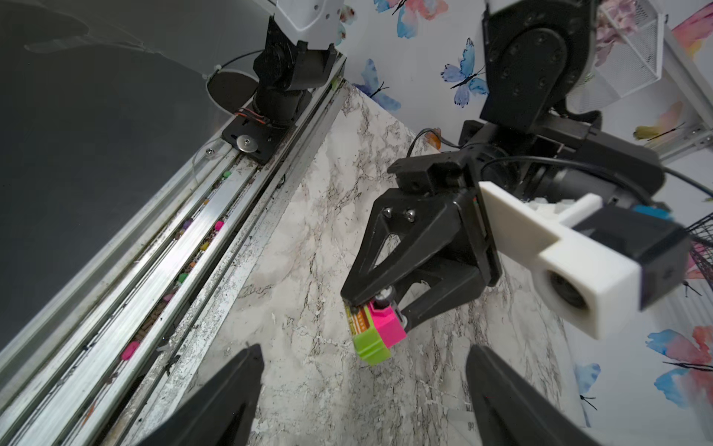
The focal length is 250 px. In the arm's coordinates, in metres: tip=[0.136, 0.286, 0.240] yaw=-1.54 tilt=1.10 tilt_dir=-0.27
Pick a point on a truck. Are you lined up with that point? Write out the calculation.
Truck: at (380, 328)
Where the gripper would land if lowered straight down: (249, 377)
Error right in the image ≈ 0.028 m
Error up in the image ≈ 0.018 m
Image right, in the arm's axes = (cos(yaw), sin(yaw)) = (cos(-1.54), sin(-1.54)) = (0.031, -1.000)
Image up, in the arm's axes = (-sin(yaw), cos(yaw)) = (1.000, 0.031)
Move = error right · image right + error up · image up = 0.028 · (0.031, -1.000) + 0.018 · (1.000, 0.031) = (0.019, -0.027) m
New position = tip + move = (0.136, 0.286) + (0.019, -0.027) = (0.155, 0.259) m
Distance to move = √(0.019² + (-0.027)²) = 0.033 m
Lined up (within 0.02 m)? 0.033 ≥ 0.02, so no
